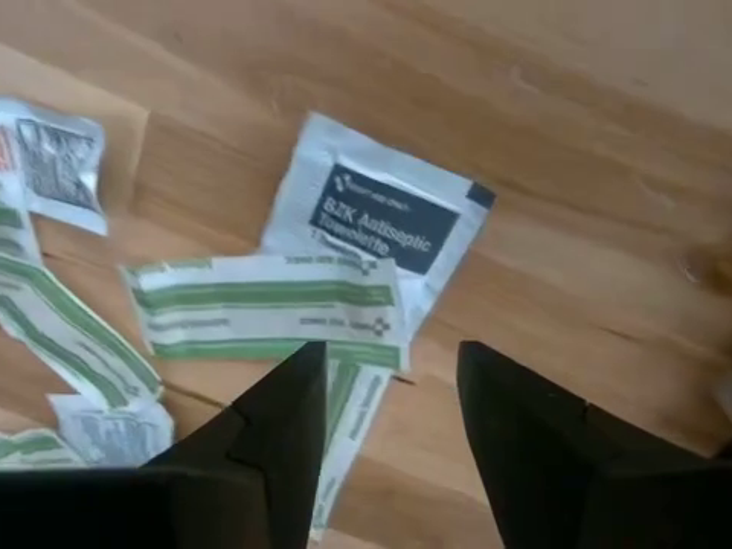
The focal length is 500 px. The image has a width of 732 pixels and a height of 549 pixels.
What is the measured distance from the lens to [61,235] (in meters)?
0.144

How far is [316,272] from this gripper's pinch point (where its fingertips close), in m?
0.042

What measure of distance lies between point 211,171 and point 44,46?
1.94 inches

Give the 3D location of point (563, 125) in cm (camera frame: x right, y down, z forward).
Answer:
(4.7, -3.5, 11.9)

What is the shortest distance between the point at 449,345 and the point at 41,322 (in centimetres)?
13.1

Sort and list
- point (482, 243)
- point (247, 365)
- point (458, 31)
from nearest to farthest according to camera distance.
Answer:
point (458, 31) → point (482, 243) → point (247, 365)

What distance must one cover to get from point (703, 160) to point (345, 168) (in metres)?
0.086

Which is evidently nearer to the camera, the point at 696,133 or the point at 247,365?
the point at 696,133

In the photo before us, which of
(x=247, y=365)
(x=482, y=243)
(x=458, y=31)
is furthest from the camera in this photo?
(x=247, y=365)

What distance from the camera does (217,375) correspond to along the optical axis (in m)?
0.162

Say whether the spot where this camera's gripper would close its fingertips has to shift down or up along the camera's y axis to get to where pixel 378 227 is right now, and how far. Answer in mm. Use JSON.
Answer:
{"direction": "up", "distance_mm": 31}

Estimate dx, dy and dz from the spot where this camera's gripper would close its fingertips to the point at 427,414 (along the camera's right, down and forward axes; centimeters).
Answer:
(1.2, 2.6, 5.2)

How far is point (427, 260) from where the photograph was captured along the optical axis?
0.444ft

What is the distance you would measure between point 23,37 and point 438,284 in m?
0.123

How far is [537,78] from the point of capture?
0.114m

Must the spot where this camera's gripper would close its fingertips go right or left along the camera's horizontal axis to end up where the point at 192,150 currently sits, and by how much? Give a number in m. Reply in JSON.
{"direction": "left", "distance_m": 0.053}

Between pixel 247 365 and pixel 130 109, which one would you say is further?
pixel 247 365

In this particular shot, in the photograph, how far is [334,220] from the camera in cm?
13.2

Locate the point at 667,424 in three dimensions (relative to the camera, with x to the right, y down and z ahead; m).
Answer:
(0.093, 0.047, 0.155)

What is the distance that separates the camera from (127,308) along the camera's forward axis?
0.154 meters

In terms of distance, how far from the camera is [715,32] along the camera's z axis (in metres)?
0.107

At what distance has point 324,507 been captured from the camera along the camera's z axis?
18.6 cm

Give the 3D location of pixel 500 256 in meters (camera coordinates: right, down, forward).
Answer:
(0.036, -0.005, 0.135)

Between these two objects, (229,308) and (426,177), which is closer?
(426,177)

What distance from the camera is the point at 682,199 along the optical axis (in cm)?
12.4

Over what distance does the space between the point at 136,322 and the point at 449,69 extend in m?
0.118

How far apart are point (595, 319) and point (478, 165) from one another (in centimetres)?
5.7
